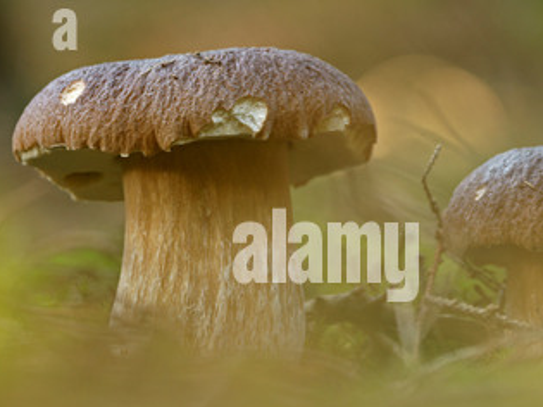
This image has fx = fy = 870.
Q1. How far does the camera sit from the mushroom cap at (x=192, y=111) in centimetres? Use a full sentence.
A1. The depth of the mushroom cap at (x=192, y=111) is 25.8 centimetres.

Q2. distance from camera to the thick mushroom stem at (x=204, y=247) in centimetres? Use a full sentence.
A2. From the viewpoint of this photo, the thick mushroom stem at (x=204, y=247) is 29.7 centimetres away.

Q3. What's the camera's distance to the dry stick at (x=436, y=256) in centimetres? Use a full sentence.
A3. Measured from the camera, the dry stick at (x=436, y=256) is 28.6 centimetres away.

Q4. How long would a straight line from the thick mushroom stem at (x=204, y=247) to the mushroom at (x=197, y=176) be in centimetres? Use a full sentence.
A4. The direct distance between the thick mushroom stem at (x=204, y=247) and the mushroom at (x=197, y=176) works out to 2.4 centimetres.

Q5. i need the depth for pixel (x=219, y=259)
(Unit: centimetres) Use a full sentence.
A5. In this image, the depth of pixel (x=219, y=259) is roughly 29.6 centimetres.

